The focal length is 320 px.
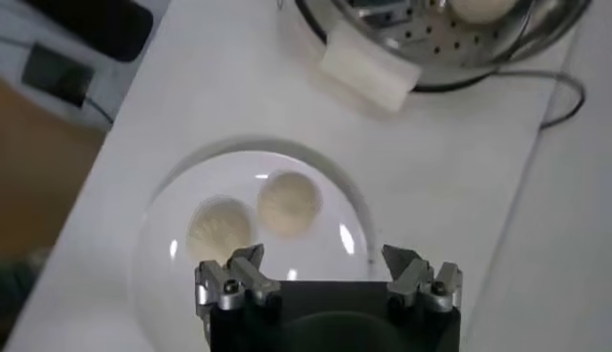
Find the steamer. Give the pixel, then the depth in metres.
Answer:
(535, 29), 0.290 metres

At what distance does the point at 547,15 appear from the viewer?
0.947 ft

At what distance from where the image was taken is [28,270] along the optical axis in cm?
110.1

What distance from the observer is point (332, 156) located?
0.46 metres

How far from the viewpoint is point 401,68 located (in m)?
0.27

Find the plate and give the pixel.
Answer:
(157, 263)

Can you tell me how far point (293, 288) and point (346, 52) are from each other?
198mm

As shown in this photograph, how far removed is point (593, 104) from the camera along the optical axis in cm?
48.9

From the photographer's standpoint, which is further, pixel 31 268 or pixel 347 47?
pixel 31 268

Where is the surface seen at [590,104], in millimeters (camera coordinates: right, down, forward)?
(436, -116, 489)

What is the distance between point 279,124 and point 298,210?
4.85 inches

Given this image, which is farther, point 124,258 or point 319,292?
point 124,258

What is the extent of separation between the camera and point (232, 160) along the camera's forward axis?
0.41 metres

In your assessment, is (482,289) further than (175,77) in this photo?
Yes

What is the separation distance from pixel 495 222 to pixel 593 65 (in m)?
0.29

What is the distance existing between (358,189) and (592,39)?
0.46m

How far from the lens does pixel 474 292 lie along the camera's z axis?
1.638 ft

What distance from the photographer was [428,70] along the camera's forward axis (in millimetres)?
283

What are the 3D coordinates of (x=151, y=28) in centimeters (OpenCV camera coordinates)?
(-45.6, -43.6, 90.7)
